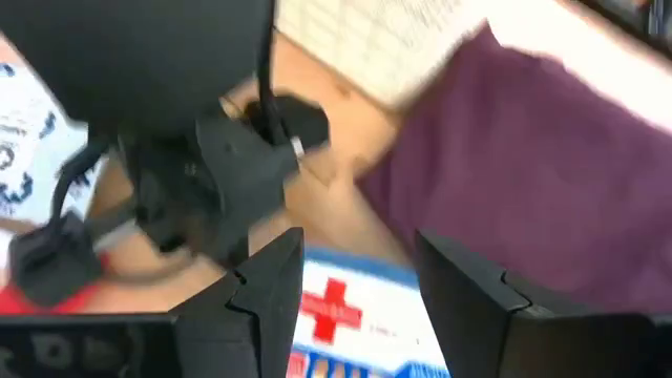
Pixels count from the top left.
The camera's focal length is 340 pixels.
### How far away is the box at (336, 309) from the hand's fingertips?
15.6 centimetres

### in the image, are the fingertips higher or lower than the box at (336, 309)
higher

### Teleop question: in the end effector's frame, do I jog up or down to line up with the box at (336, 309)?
down

